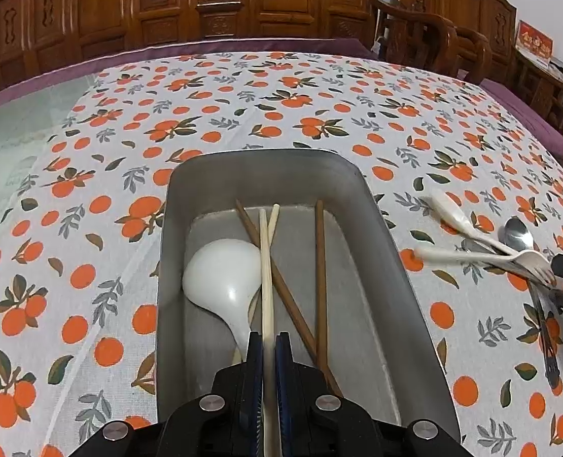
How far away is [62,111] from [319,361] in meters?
0.491

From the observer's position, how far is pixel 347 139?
32.8 centimetres

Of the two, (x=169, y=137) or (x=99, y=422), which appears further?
(x=169, y=137)

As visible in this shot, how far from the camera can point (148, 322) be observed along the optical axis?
17.4cm

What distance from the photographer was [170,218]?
0.172m

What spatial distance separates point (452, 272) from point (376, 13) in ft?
3.943

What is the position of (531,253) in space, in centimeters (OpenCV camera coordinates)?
(22.7, 1.5, 21.6)

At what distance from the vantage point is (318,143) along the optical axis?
0.317 metres

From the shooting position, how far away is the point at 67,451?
11.1 cm

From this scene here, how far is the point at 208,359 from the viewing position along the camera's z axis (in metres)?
0.161

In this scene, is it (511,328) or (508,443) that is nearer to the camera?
(508,443)

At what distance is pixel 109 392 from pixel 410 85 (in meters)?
0.603

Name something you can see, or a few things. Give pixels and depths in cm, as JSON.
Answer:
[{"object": "white chopstick", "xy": [267, 305], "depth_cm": 14.3}, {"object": "metal tray", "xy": [376, 229], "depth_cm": 18.2}, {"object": "white ladle", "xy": [221, 275], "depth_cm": 17.2}]

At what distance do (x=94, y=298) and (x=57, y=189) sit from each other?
14.4 cm

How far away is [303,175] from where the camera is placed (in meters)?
0.223

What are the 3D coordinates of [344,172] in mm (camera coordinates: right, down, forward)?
(43, -39, 211)

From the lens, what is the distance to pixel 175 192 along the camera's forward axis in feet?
0.610
